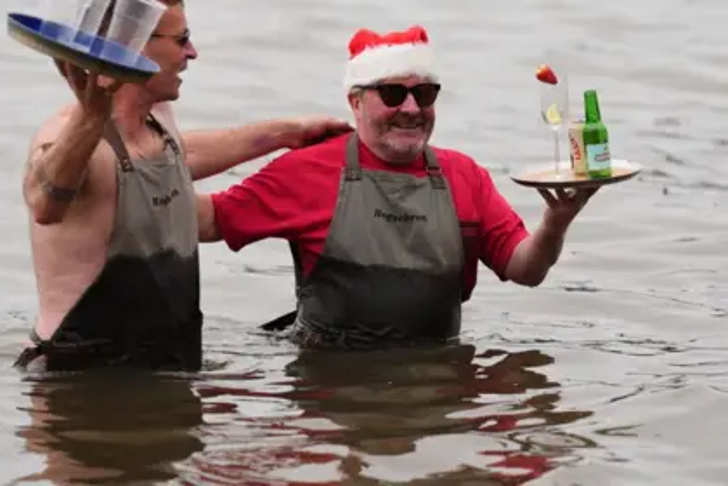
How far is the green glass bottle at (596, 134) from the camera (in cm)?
1552.3
